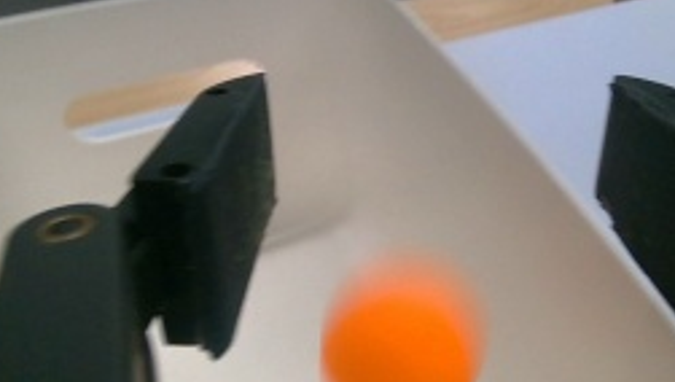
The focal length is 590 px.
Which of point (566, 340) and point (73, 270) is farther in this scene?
point (566, 340)

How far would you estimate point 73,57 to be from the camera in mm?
230

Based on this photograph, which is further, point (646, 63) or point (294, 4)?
point (646, 63)

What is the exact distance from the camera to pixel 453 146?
0.673 feet

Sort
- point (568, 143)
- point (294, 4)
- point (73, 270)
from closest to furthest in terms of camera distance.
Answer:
point (73, 270), point (294, 4), point (568, 143)

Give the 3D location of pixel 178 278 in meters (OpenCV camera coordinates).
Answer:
(-0.022, 0.012, 0.085)

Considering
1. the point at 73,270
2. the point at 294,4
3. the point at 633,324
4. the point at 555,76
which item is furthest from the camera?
the point at 555,76

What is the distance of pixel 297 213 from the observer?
12.27 inches

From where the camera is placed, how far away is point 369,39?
0.235m

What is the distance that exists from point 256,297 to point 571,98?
0.259 meters

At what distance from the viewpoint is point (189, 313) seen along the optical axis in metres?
0.087

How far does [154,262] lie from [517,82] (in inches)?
14.68

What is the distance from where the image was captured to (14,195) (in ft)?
0.833

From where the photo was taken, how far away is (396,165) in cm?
25.2

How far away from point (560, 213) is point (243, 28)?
150mm

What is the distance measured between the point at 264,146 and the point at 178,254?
3.1cm

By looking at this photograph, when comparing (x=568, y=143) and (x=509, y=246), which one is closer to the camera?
(x=509, y=246)

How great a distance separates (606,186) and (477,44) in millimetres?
352

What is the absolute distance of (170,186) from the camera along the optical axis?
0.079 metres

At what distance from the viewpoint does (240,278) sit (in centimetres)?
9.4

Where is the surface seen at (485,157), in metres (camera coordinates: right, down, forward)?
(0.049, -0.011, 0.188)

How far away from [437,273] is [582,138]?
0.186m

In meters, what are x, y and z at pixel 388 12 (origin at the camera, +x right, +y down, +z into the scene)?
(0.020, -0.068, 0.219)
